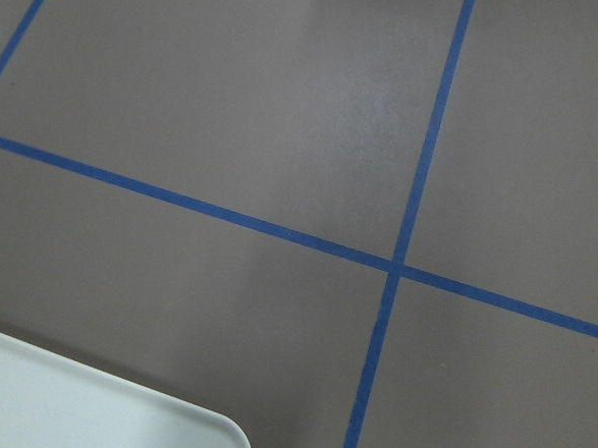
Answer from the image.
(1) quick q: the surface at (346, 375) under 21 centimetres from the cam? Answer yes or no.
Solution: No
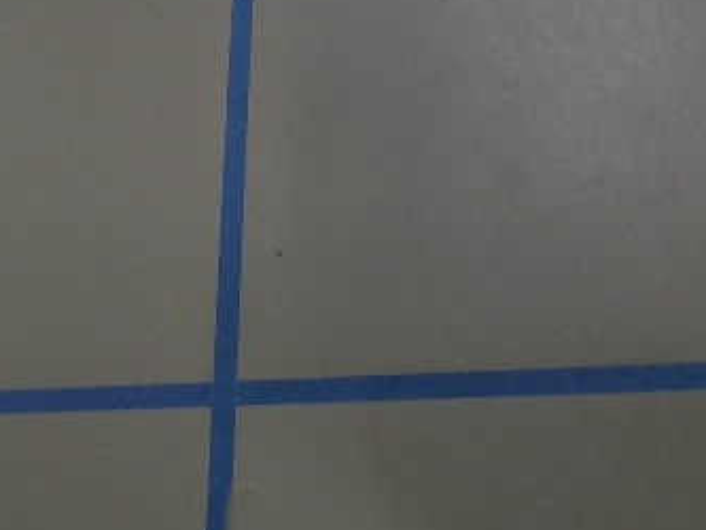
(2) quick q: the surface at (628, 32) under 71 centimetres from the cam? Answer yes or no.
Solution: Yes
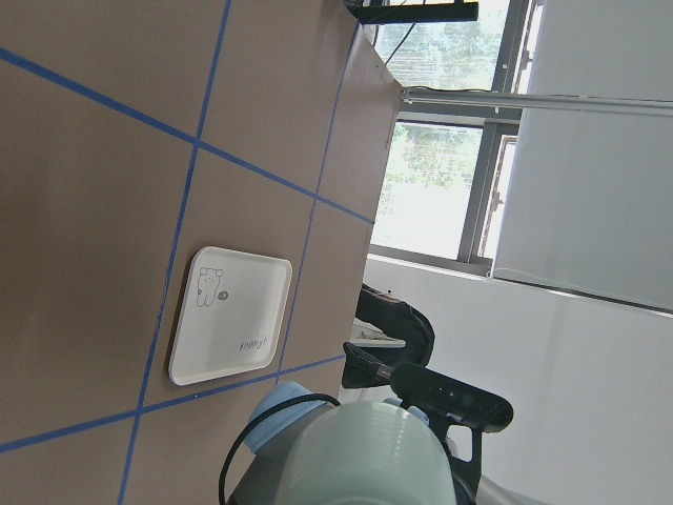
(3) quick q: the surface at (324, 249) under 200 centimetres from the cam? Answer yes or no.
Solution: Yes
